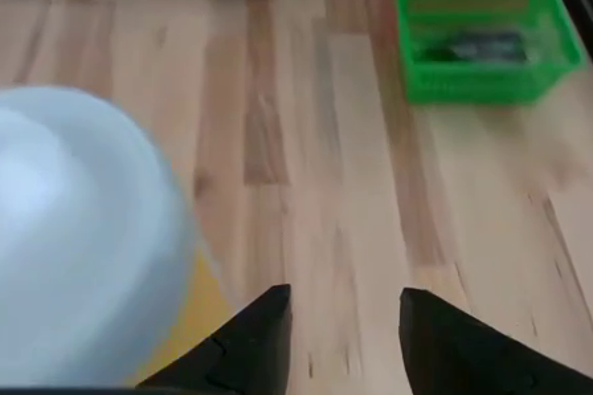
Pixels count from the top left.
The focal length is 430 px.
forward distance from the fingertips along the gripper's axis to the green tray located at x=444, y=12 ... 390 mm
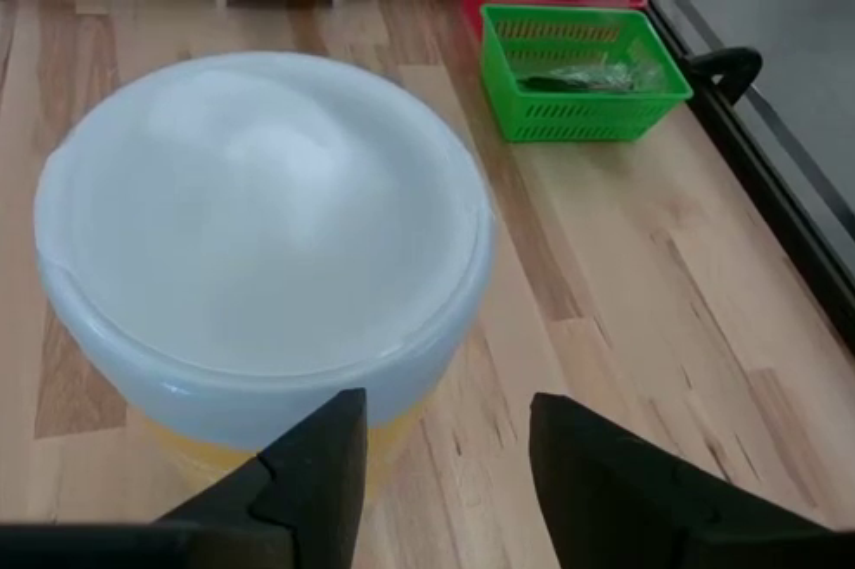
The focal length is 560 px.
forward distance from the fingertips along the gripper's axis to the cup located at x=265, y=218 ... 33 mm
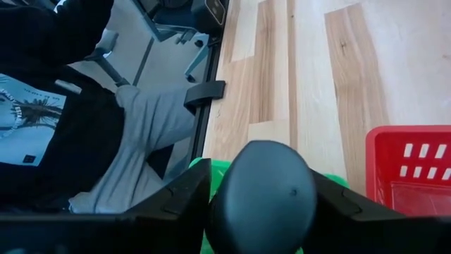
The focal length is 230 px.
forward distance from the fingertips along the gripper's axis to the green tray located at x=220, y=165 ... 51 mm
